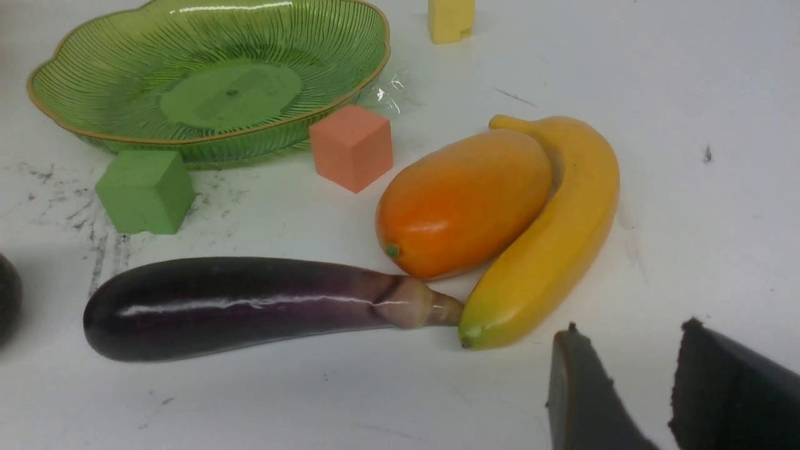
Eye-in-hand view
width of the orange cube at (352,146)?
54 mm
how far the orange cube at (352,146) from the yellow cube at (450,20)
212 mm
